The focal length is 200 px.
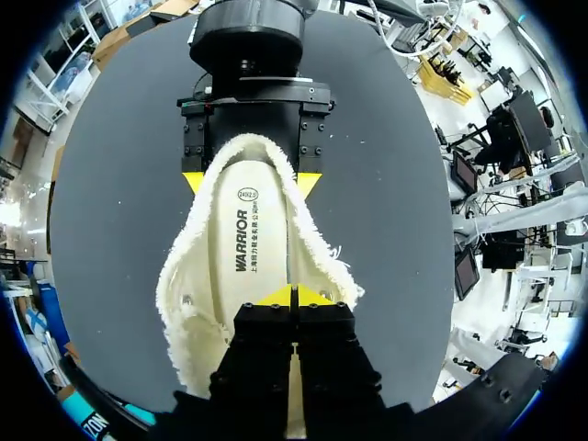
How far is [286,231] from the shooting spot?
156 millimetres

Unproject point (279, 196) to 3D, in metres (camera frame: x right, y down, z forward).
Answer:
(-0.013, -0.016, 0.159)

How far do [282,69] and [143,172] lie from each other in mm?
181

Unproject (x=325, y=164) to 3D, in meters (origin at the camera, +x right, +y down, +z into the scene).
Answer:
(0.031, -0.053, 0.197)

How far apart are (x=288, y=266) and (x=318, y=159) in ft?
0.297

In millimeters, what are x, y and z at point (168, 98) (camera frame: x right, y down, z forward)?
(-171, -157, 183)

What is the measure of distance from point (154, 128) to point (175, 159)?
2.59 inches

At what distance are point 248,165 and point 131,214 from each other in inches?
5.80

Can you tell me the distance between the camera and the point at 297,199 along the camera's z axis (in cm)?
13.3

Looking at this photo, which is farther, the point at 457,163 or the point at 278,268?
the point at 457,163

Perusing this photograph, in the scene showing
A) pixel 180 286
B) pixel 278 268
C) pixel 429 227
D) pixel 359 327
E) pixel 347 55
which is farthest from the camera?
pixel 347 55

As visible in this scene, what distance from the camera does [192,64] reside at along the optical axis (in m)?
0.197

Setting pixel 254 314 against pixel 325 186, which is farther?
pixel 325 186

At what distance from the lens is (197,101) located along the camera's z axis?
0.126 metres

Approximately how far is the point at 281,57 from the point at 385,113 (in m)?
0.191

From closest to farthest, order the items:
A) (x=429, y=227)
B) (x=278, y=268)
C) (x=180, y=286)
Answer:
(x=180, y=286), (x=278, y=268), (x=429, y=227)

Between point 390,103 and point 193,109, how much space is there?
0.854 feet

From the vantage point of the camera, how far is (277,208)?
15.8 cm

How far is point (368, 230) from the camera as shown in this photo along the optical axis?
0.194 metres

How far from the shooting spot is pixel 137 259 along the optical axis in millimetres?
153

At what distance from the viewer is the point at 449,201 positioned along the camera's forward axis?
0.223m

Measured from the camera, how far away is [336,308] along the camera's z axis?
0.084 metres

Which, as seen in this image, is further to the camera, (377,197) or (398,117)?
(398,117)
